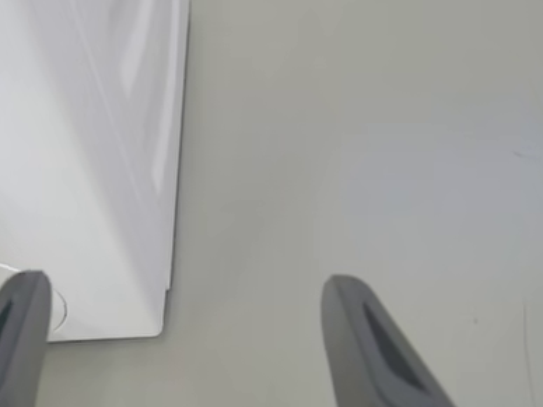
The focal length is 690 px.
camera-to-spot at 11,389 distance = 7.5 centimeters.
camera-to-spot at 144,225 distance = 39.1 centimeters.
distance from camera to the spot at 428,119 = 53.1 centimeters.
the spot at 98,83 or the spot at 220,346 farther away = The spot at 220,346.
